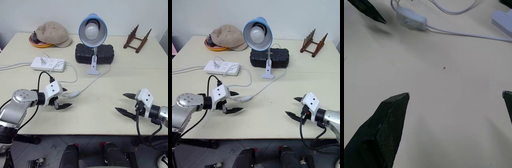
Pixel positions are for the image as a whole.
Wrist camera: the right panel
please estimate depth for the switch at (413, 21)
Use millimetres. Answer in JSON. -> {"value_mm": 257}
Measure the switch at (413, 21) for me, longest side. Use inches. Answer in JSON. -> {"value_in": 2.5}
